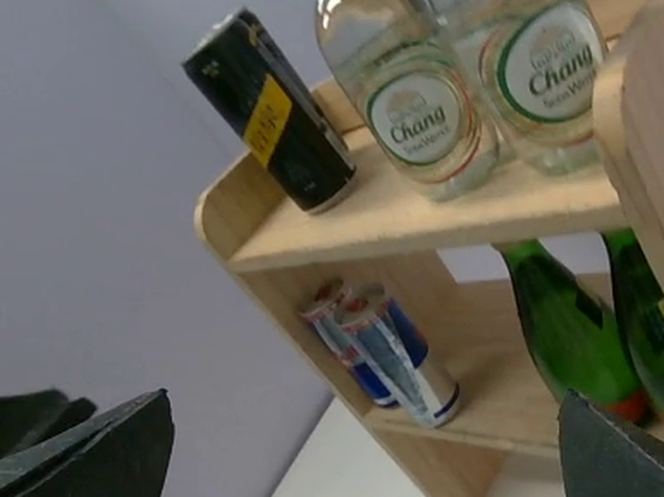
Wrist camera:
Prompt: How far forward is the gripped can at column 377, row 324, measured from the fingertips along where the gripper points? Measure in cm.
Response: Still 27.7 cm.

